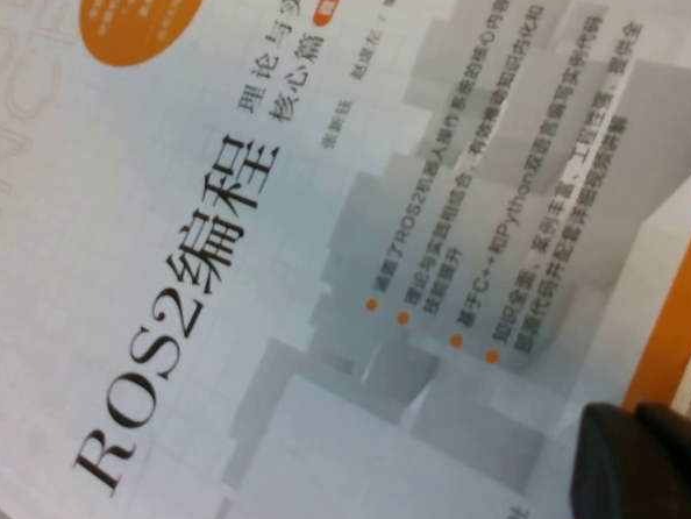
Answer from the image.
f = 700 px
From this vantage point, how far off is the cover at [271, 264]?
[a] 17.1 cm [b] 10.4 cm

[a] 17.1 cm

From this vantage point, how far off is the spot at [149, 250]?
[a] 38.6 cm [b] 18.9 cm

[b] 18.9 cm

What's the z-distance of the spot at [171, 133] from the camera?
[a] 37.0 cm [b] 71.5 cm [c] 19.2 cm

[c] 19.2 cm

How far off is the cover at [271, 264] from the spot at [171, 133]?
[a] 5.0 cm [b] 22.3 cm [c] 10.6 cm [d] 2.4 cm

[a] 5.0 cm

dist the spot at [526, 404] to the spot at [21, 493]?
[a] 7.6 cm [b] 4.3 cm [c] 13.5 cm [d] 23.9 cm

[c] 13.5 cm

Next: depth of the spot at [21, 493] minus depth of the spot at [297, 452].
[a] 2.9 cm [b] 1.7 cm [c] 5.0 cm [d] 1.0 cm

[a] 2.9 cm

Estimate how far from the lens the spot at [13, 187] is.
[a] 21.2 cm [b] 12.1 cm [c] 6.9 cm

[a] 21.2 cm

